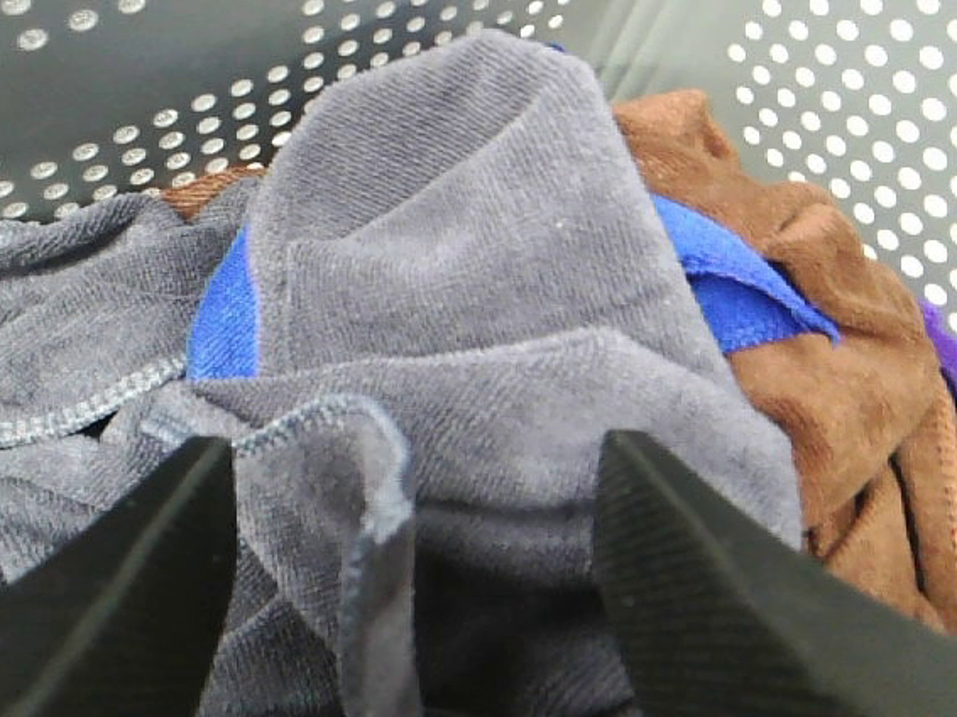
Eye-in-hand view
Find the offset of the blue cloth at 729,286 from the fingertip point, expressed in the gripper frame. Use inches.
2.9 inches to the right; 0.1 inches up; 2.9 inches forward
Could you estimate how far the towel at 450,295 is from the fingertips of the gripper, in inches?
2.1 inches
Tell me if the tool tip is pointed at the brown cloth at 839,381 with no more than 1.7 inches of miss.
no
